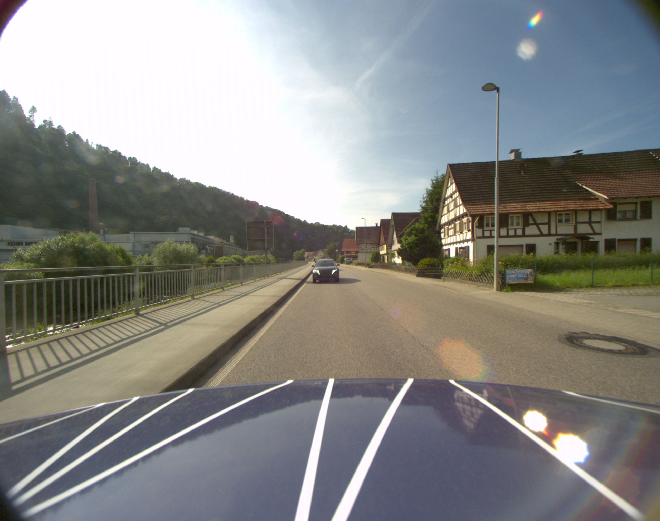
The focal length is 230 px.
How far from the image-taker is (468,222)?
61.4 feet

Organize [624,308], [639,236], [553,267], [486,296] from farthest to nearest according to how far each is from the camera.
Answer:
1. [639,236]
2. [553,267]
3. [486,296]
4. [624,308]

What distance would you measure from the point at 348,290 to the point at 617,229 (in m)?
20.2

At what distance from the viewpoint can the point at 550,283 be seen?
9.51 metres

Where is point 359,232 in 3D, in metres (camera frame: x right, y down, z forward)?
(8.28, -7.67, 65.46)

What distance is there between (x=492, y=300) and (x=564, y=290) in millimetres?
3377

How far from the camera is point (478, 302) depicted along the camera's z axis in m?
8.34

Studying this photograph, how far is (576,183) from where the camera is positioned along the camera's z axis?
18563mm

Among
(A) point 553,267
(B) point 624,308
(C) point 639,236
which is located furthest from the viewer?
(C) point 639,236

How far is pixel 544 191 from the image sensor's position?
1845cm

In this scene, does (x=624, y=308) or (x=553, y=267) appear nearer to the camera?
(x=624, y=308)

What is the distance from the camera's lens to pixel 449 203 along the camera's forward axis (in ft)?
76.5

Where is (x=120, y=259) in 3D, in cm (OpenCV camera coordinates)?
(-3257, -17, 3667)

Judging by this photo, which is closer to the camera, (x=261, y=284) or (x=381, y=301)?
(x=381, y=301)

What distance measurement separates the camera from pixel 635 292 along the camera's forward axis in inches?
327

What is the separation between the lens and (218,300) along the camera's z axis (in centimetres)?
872

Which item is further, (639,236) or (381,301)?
(639,236)

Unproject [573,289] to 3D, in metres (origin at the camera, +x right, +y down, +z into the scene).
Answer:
(9.43, 1.13, 8.95)

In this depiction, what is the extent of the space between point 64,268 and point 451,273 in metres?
44.9

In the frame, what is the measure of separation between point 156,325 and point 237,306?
96.7 inches

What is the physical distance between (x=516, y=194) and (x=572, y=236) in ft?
15.5

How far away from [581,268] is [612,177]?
43.7ft

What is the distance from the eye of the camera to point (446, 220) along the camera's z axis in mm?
24322
